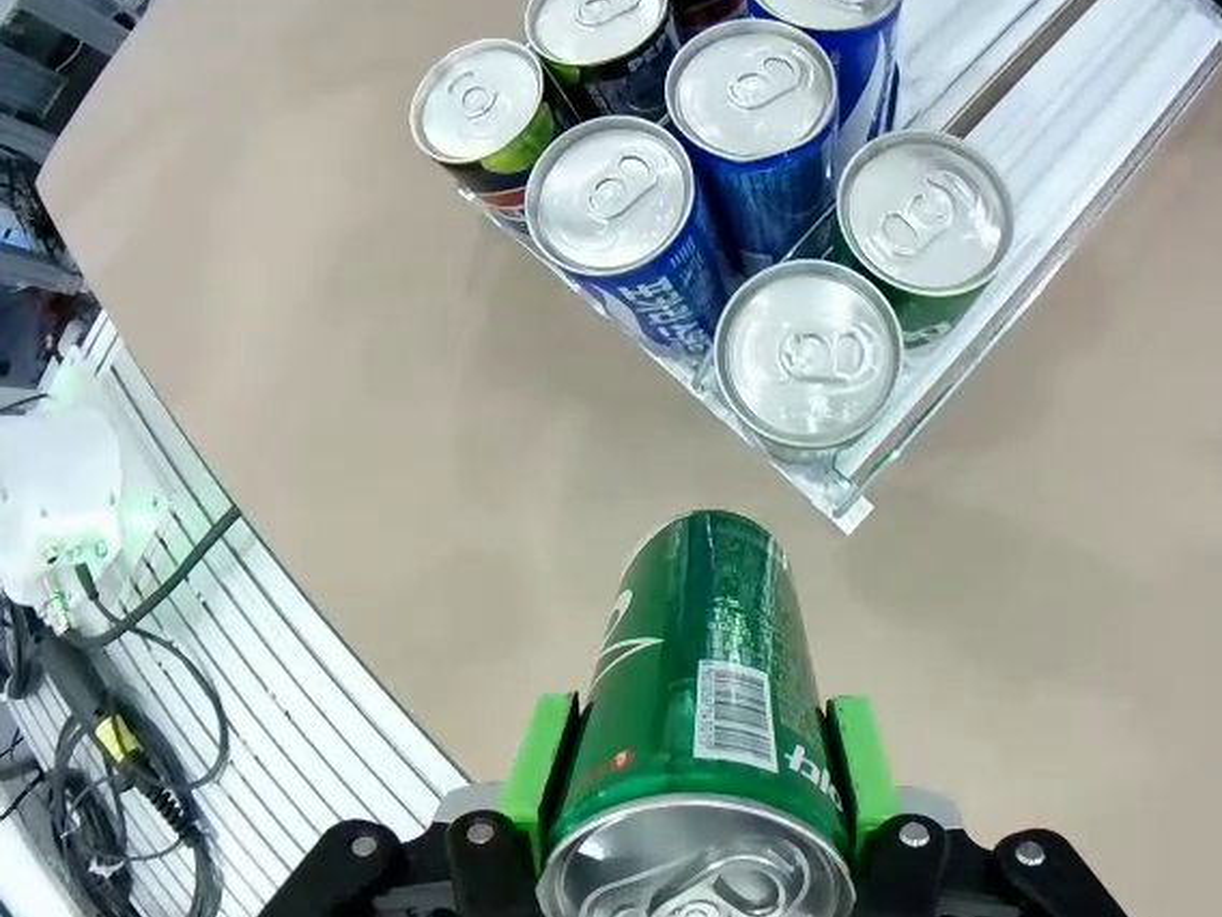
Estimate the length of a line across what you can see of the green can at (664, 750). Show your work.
Physical size ≈ 4.0 cm
Endpoints: (574, 757), (826, 740)
Size in pixels = √((826 − 574)² + (757 − 740)²) = 253 px
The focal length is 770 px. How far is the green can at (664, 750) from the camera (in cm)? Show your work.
Distance from the camera = focal length × physical size ÷ size in pixels = 770 × 4.0 ÷ 253 = 12.2 cm
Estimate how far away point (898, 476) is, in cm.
34.0
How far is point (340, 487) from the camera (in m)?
0.388
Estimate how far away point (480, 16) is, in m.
0.370
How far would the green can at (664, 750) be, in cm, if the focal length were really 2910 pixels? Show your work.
Distance from the camera = focal length × physical size ÷ size in pixels = 2910 × 4.0 ÷ 253 = 46.0 cm
